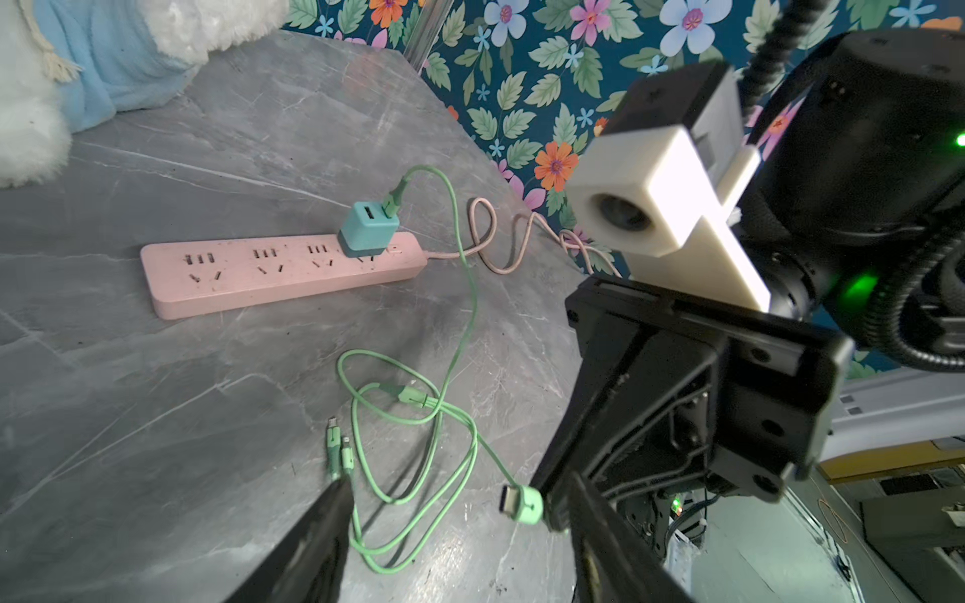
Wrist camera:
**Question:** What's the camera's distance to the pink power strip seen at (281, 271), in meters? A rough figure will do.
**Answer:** 0.27 meters, roughly.

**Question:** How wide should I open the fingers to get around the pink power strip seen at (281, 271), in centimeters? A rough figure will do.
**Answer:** 5 centimeters or so.

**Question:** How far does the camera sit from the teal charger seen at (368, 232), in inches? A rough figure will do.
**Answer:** About 12 inches from the camera.

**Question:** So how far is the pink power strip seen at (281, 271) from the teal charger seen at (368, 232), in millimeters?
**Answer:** 75 millimeters

